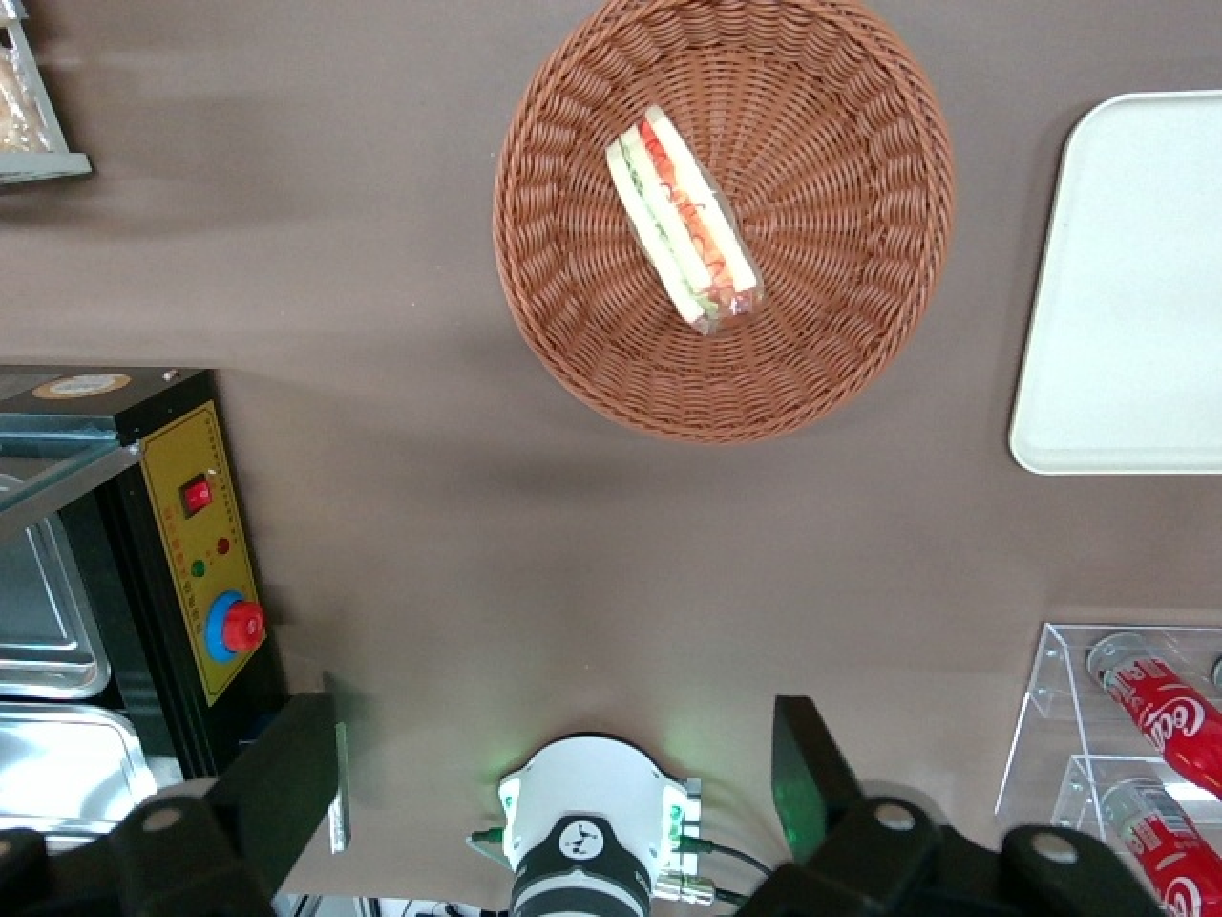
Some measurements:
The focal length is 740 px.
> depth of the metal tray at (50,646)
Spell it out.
Sixty centimetres.
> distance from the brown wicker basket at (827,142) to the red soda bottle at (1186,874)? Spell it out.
Fifty-eight centimetres.
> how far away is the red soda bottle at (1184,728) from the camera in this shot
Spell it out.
Fifty-four centimetres.
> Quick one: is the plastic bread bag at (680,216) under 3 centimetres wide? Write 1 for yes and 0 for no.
0
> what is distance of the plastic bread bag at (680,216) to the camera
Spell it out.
Forty-four centimetres.
